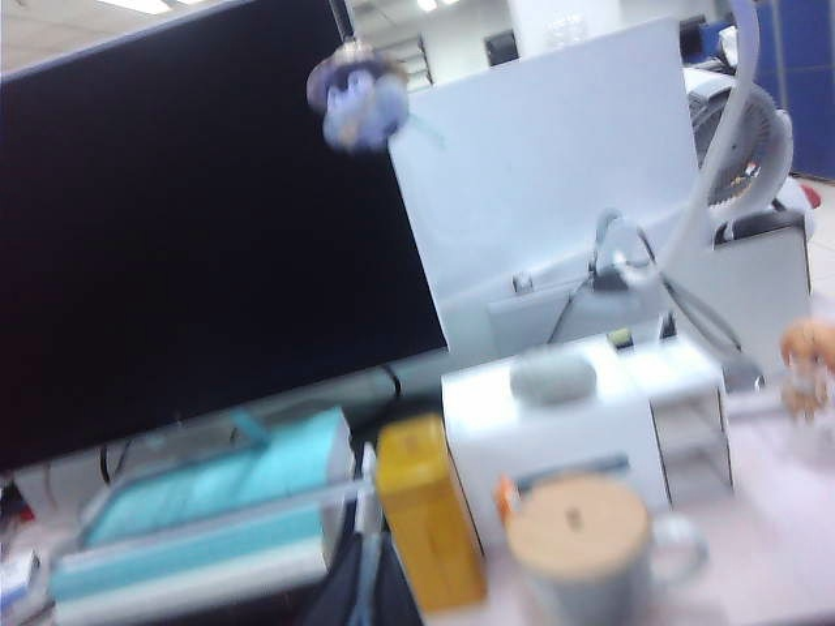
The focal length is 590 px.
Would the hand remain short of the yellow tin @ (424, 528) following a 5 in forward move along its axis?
Yes.
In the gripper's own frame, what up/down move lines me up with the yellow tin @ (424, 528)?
Down: 12.2 in.
